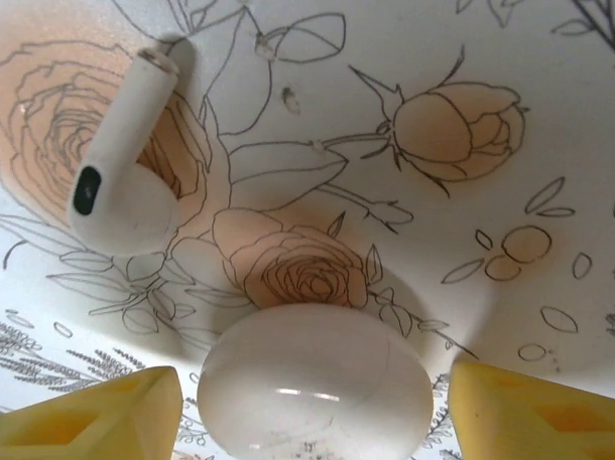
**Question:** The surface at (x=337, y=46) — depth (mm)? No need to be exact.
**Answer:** The surface at (x=337, y=46) has a depth from the camera of 53 millimeters.

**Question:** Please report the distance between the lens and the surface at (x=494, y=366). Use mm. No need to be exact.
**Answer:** From the look of it, the surface at (x=494, y=366) is 84 millimeters from the camera.

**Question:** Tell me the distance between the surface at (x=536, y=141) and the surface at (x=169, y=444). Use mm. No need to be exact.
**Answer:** The vector from the surface at (x=536, y=141) to the surface at (x=169, y=444) has a length of 92 millimeters.

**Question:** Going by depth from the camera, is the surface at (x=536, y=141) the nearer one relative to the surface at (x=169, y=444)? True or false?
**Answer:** true

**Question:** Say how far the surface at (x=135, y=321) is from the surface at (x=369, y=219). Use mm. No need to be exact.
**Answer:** The Euclidean distance from the surface at (x=135, y=321) to the surface at (x=369, y=219) measures 61 millimeters.

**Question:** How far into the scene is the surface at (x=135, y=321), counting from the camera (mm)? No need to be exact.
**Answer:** Looking through the camera, the surface at (x=135, y=321) is about 92 millimeters away.

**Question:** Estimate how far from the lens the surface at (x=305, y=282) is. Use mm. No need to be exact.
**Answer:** In this image, the depth of the surface at (x=305, y=282) is roughly 79 millimeters.

